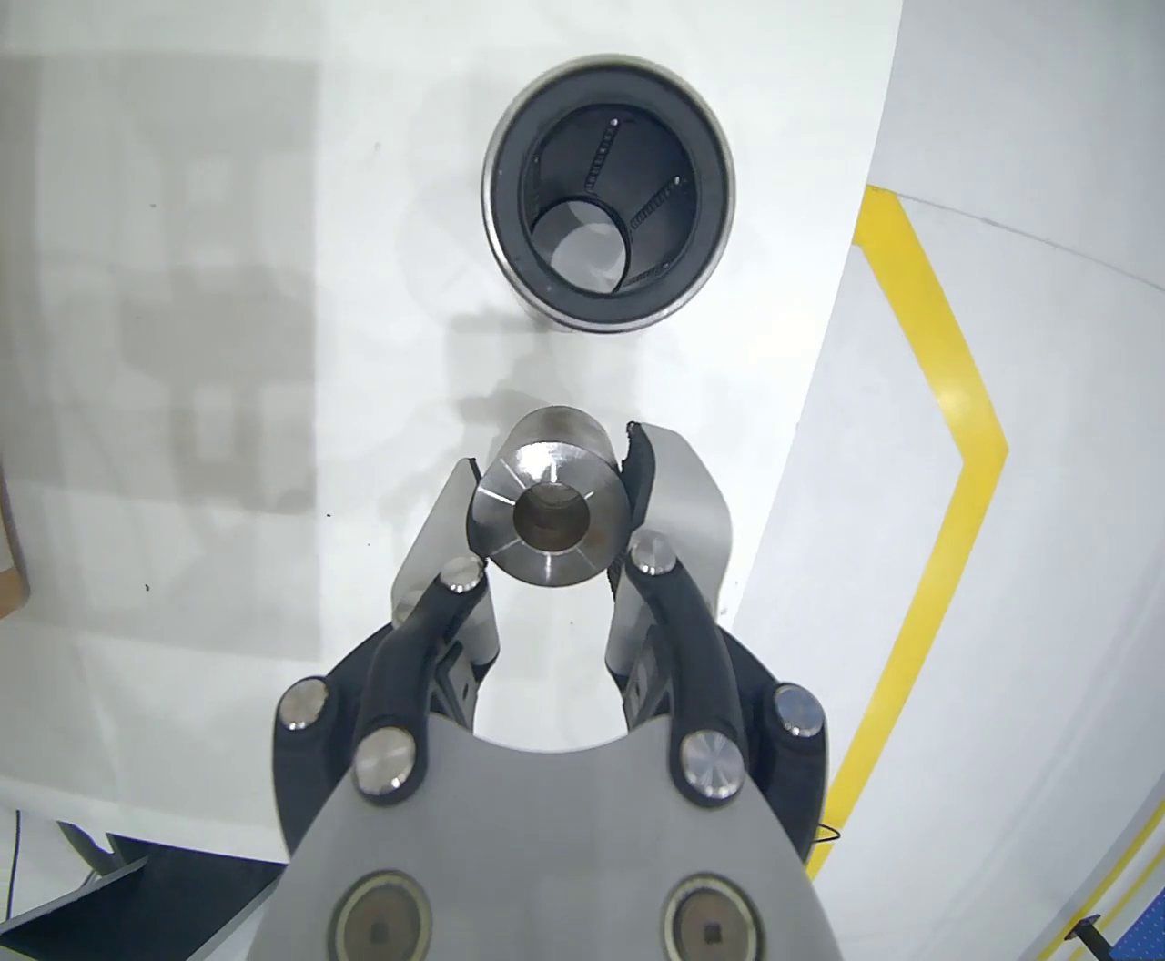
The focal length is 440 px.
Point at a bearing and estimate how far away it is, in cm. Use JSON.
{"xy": [603, 314], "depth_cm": 9.1}
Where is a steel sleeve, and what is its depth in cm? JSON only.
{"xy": [551, 520], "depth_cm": 10.0}
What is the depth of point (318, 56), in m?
0.13
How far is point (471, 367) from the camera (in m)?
0.16
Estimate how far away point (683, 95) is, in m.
0.08
